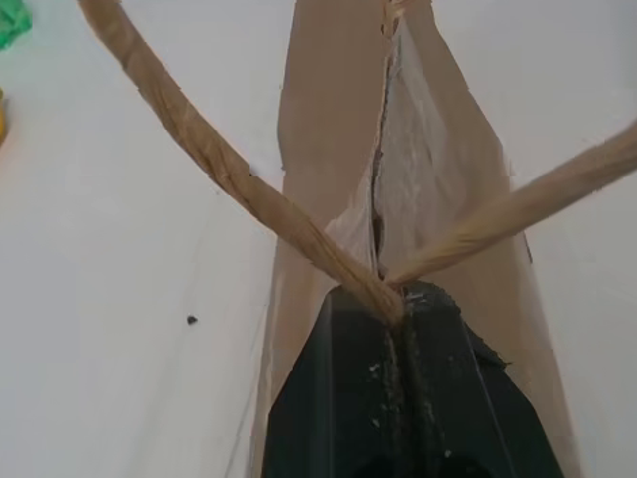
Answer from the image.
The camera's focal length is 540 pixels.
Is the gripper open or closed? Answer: The gripper looks closed, with its dark fingers together.
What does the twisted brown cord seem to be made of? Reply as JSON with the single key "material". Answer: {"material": "paper"}
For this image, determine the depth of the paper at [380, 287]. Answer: approx. 7.8 cm
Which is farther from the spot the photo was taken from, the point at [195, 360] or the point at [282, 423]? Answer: the point at [195, 360]
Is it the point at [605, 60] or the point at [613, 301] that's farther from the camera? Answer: the point at [605, 60]
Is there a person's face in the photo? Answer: No, there isn't.
